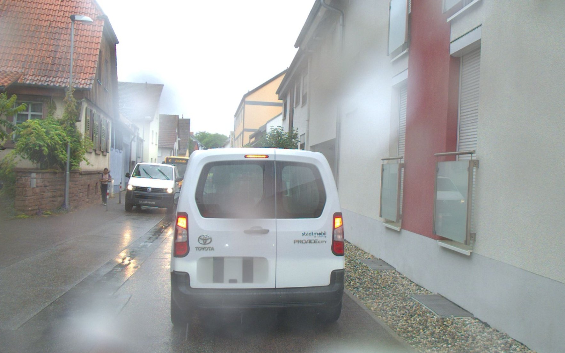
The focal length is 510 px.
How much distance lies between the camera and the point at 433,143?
24.5ft

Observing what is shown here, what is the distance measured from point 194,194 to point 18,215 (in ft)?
40.7

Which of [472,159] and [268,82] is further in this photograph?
[268,82]

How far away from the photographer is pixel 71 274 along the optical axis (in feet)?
25.5

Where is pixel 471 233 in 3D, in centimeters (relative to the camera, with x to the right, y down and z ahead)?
(222, 63, 603)

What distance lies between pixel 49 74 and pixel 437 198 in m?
16.2

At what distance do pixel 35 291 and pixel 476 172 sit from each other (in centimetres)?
564

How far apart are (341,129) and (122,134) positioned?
84.7 ft

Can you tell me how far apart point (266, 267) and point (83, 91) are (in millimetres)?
15655

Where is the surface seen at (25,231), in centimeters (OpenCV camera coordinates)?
(-620, 127, 1248)

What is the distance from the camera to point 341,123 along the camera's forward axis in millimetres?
13863

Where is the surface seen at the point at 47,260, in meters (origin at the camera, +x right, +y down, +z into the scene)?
(-4.03, 1.38, 8.89)

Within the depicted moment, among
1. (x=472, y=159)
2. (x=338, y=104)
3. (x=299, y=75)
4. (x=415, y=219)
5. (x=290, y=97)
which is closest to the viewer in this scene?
(x=472, y=159)

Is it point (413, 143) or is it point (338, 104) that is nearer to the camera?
point (413, 143)

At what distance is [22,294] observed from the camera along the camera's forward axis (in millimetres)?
6562

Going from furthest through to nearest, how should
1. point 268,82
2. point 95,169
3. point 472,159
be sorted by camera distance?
point 268,82 → point 95,169 → point 472,159

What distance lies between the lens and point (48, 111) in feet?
61.2

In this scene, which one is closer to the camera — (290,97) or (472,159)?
(472,159)

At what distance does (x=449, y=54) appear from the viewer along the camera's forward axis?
275 inches

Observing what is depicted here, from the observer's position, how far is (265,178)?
4948 millimetres

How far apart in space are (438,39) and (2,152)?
16.4 meters

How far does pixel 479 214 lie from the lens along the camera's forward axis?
6011mm

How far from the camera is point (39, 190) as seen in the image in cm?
1587
